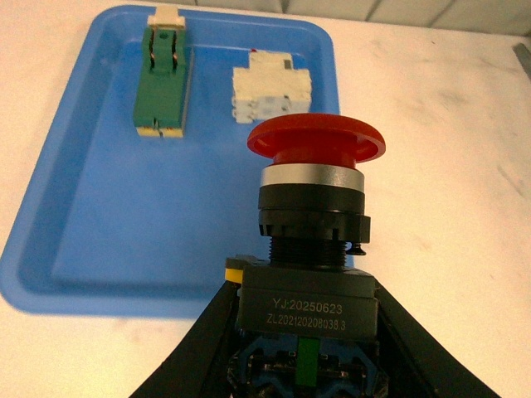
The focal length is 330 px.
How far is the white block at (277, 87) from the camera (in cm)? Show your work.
True span: about 7.6 cm
Edge pixels: (232, 87), (311, 87)
Apparent span = 311 - 232 = 79 px
Depth = focal length * true span / apparent span = 330 * 7.6 / 79 = 31.7 cm
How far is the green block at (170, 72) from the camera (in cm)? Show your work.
True span: about 4.5 cm
Edge pixels: (142, 69), (188, 74)
Apparent span = sqrt((188 - 142)^2 + (74 - 69)^2) = 46 px
Depth = focal length * true span / apparent span = 330 * 4.5 / 46 = 32.3 cm
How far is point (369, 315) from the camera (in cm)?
7.4
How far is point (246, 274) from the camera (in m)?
0.08
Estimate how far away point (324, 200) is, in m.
0.08
